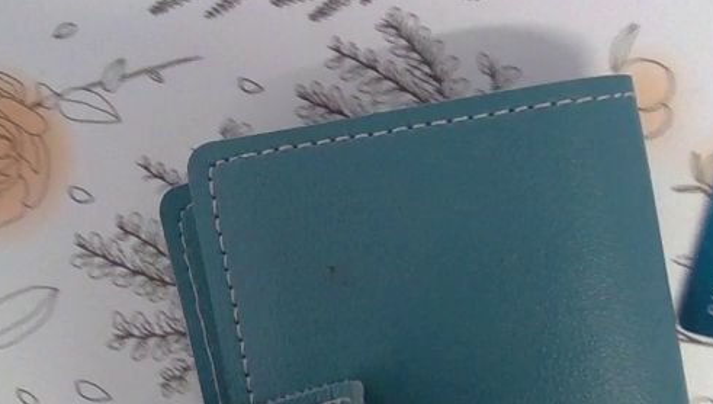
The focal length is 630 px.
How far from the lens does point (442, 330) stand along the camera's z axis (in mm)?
96

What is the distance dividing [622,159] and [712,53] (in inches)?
1.18

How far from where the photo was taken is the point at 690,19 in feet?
0.352

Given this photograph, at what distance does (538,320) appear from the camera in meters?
0.095

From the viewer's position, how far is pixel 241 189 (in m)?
0.100

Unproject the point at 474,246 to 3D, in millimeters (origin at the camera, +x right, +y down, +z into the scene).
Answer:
(18, 7, 96)

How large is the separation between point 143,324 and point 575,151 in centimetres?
8.1

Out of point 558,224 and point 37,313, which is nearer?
point 558,224

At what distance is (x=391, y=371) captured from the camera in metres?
0.097

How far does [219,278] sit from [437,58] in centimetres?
5.3

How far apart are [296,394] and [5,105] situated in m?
0.076

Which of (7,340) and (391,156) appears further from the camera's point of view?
(7,340)

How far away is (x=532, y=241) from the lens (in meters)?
0.095

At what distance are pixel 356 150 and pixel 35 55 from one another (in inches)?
2.54

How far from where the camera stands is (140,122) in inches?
4.51

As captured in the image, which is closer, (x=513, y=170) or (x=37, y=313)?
(x=513, y=170)

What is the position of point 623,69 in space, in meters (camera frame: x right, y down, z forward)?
(0.046, -0.023, 0.108)

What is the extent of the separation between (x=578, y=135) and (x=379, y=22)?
4.0 cm

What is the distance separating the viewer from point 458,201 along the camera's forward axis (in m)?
0.096

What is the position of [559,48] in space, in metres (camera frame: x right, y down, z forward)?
(0.035, -0.026, 0.109)

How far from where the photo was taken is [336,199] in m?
0.098
